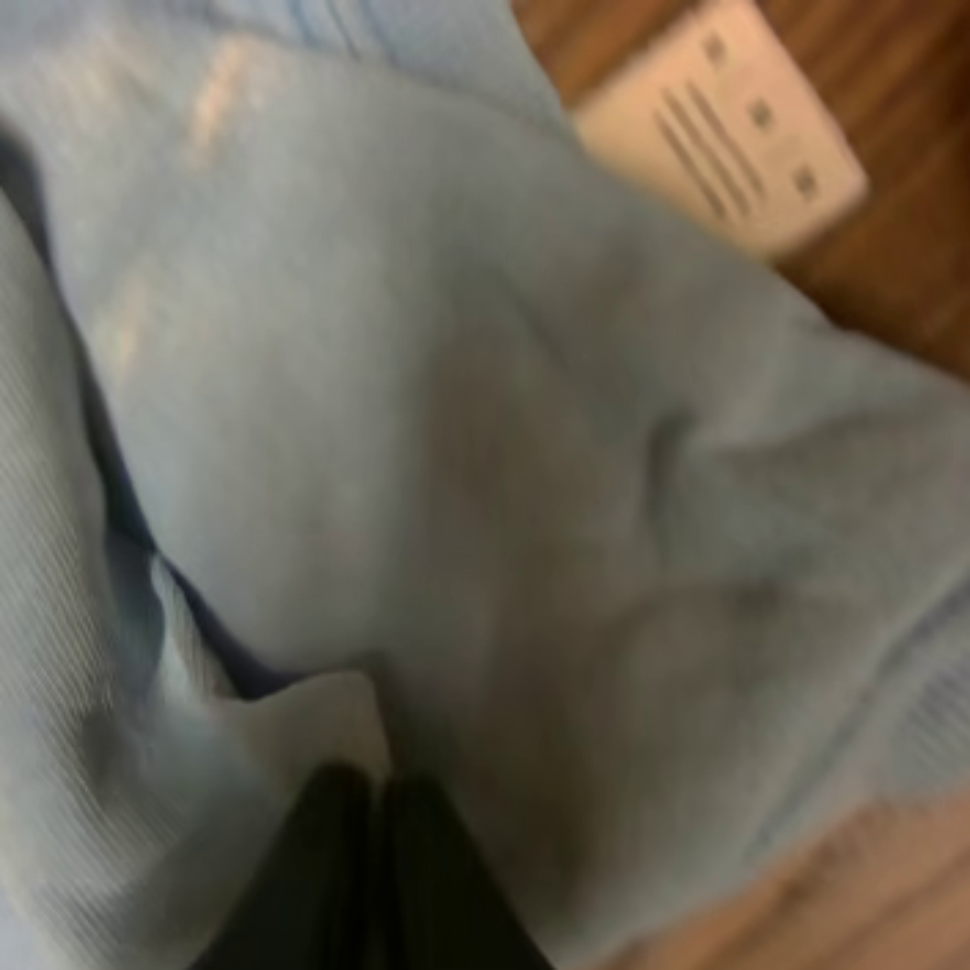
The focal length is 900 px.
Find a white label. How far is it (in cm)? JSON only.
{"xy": [710, 125], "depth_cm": 9.9}
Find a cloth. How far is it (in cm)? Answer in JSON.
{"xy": [105, 333], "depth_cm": 10.2}
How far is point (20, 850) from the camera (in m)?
0.111
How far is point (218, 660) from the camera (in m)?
0.110
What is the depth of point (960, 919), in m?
0.119
